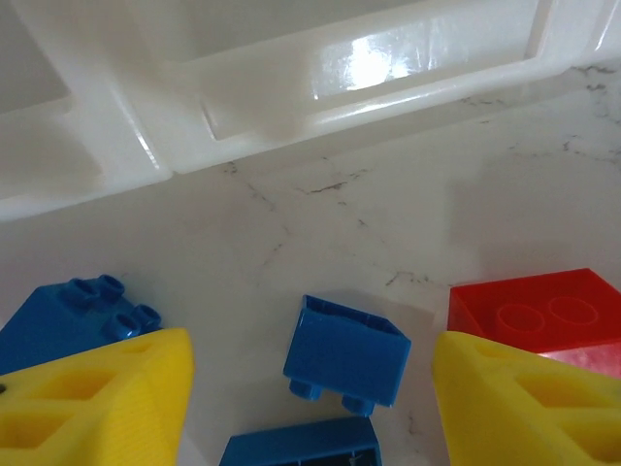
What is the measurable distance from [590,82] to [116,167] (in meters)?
0.17

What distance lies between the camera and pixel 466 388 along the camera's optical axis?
77 millimetres

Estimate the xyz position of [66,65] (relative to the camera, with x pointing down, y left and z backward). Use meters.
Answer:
(-0.042, 0.061, -0.094)

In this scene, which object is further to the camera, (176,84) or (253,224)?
(253,224)

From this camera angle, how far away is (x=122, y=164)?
0.11 metres

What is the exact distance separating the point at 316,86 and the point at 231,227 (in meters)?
0.06

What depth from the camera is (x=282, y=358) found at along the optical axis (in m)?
0.13

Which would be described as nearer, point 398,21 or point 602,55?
point 398,21

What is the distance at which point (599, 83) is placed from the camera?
0.452 feet

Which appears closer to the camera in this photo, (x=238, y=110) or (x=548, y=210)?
(x=238, y=110)

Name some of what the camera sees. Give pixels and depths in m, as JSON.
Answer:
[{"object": "blue brick", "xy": [344, 350], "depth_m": 0.104}]

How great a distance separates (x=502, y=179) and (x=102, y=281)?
0.14 metres

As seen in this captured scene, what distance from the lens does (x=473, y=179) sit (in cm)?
13.6

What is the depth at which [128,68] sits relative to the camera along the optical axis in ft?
0.32

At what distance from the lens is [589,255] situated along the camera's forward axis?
0.14 meters

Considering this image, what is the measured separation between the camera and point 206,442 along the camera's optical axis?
133mm

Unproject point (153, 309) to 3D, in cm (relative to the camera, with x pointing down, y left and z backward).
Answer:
(2.8, 5.5, -13.5)
